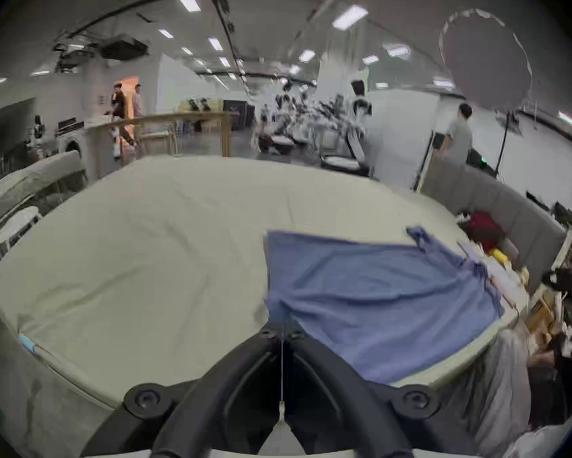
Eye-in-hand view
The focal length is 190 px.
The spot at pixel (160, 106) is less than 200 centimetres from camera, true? No
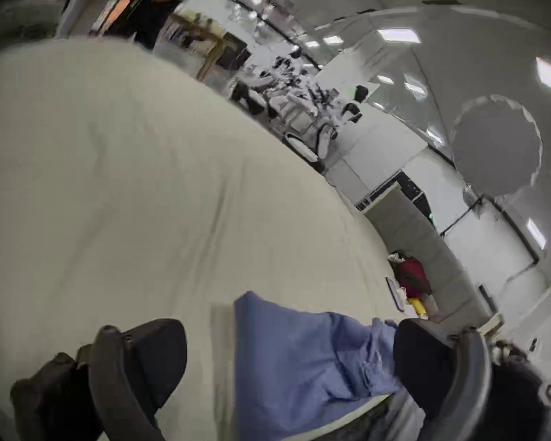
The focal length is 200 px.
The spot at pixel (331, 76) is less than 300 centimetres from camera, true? No
